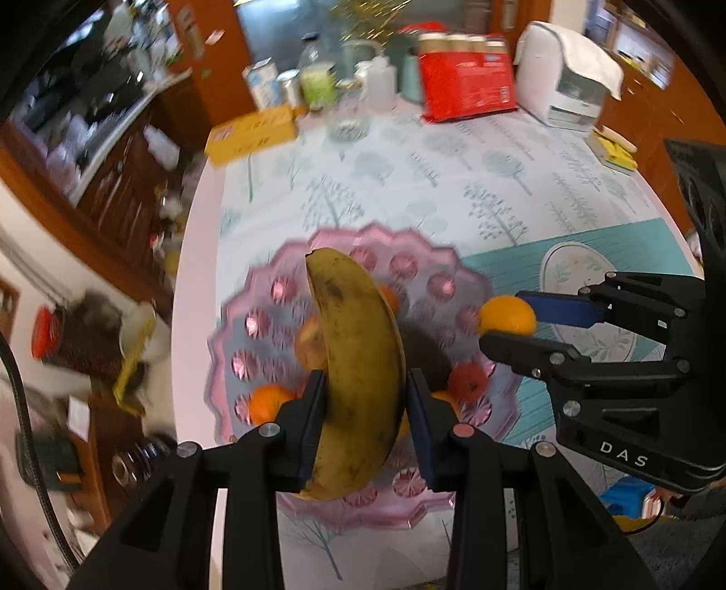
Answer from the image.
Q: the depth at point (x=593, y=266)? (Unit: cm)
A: 32 cm.
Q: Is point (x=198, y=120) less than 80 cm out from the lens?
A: No.
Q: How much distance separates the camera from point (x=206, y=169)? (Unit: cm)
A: 46 cm.
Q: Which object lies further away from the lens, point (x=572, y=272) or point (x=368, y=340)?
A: Point (x=572, y=272).
